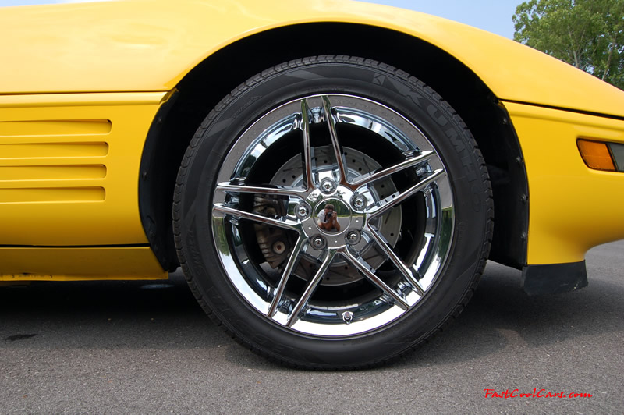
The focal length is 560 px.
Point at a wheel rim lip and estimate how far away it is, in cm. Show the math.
Position in the image: (362, 321)
Endpoints: (212, 213), (446, 255)
Apparent span = √((446 − 212)² + (255 − 213)²) = 238 px
Physical span ≈ 47.9 cm
Depth = focal length × physical span / apparent span = 560 × 47.9 / 238 = 112.7 cm
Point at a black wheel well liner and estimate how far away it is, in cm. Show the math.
Position in the image: (348, 44)
Endpoints: (157, 113), (510, 125)
Apparent span = √((510 − 157)² + (125 − 113)²) = 353 px
Physical span ≈ 76.1 cm
Depth = focal length × physical span / apparent span = 560 × 76.1 / 353 = 120.7 cm
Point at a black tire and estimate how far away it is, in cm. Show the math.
Position in the image: (370, 246)
Endpoints: (175, 220), (491, 206)
Apparent span = √((491 − 175)² + (220 − 206)²) = 316 px
Physical span ≈ 63.5 cm
Depth = focal length × physical span / apparent span = 560 × 63.5 / 316 = 112.5 cm
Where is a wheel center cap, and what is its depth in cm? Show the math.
Position in the image: (332, 216)
Endpoints: (315, 211), (350, 221)
Apparent span = √((350 − 315)² + (221 − 211)²) = 36 px
Physical span ≈ 7.3 cm
Depth = focal length × physical span / apparent span = 560 × 7.3 / 36 = 113.6 cm
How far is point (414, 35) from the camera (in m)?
1.11
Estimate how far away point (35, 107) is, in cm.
109.9
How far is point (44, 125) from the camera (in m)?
1.11
